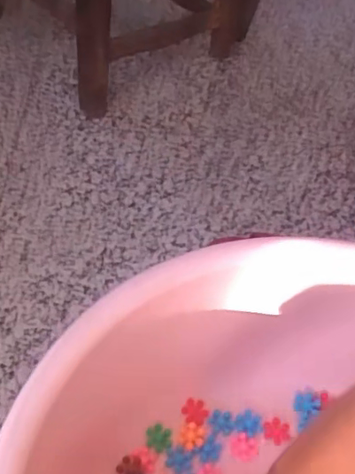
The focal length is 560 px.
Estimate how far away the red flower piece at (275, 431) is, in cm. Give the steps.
Endpoints: (277, 417), (277, 445)
Real span: about 2.7 cm
Span in the image = 445 - 417 = 28 px
Depth = focal length * real span / span in the image = 560 * 2.7 / 28 = 54.0 cm
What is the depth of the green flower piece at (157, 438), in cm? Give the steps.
Endpoints: (158, 423), (159, 453)
Real span: about 2.9 cm
Span in the image = sqrt((159 - 158)^2 + (453 - 423)^2) = 30 px
Depth = focal length * real span / span in the image = 560 * 2.9 / 30 = 54.1 cm
